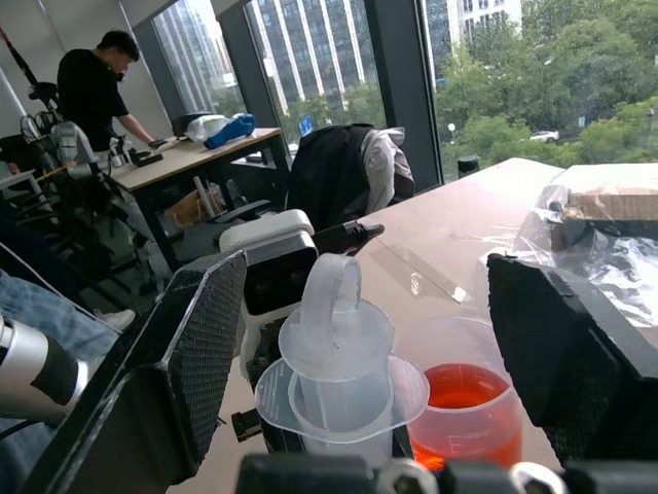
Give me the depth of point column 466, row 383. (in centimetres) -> 30.8 cm.
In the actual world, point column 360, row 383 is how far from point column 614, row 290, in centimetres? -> 36.0 cm.
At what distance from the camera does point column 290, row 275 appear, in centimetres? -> 20.0 cm.
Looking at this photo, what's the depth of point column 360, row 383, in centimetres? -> 12.7 cm.
